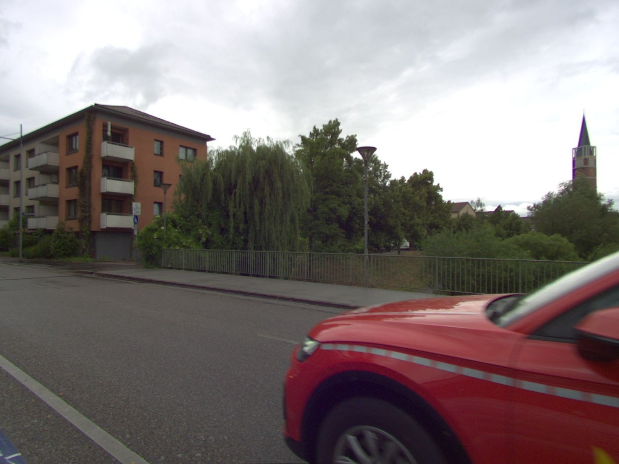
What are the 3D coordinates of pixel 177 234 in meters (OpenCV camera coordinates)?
(-7.28, 0.14, 20.71)

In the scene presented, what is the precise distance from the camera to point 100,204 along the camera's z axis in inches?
1168

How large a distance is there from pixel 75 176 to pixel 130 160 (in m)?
5.49

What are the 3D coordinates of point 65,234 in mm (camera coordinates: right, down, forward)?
(-18899, 205, 28728)

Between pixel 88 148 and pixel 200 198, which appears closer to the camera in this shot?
pixel 200 198

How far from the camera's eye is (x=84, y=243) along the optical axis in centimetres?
2957

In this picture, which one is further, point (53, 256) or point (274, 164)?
point (53, 256)

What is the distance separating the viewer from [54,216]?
34.8 metres

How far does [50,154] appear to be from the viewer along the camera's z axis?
107 feet

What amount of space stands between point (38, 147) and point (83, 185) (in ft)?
35.7

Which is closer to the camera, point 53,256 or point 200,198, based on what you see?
point 200,198

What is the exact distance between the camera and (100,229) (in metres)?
29.5

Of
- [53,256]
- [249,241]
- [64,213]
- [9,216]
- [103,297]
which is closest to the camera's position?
[103,297]

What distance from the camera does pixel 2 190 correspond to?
41.7 meters

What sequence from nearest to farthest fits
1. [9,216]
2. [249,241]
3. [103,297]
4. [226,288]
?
1. [103,297]
2. [226,288]
3. [249,241]
4. [9,216]

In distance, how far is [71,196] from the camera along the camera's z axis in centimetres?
3165

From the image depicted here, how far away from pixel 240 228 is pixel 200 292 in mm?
10913

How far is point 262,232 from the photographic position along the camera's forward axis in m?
22.2

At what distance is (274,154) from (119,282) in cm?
1143

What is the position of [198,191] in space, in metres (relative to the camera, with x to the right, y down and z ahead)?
(-6.75, -2.32, 22.79)

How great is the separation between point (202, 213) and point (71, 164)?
57.8ft

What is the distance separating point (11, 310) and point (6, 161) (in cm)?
4623

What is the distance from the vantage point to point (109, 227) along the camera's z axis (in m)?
29.5
